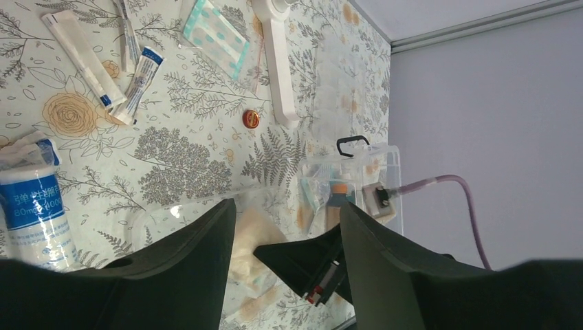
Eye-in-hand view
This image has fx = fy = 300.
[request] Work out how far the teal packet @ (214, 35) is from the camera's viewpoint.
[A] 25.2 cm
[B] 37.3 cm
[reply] B
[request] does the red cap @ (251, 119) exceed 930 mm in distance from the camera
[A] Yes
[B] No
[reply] B
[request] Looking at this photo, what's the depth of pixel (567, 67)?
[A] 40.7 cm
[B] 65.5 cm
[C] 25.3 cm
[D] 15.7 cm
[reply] B
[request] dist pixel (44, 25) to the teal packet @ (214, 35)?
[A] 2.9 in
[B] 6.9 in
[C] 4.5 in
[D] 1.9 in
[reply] B
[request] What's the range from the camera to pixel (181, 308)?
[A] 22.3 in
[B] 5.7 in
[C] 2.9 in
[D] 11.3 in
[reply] C
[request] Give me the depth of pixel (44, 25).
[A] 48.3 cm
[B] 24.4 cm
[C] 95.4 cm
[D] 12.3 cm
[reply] B
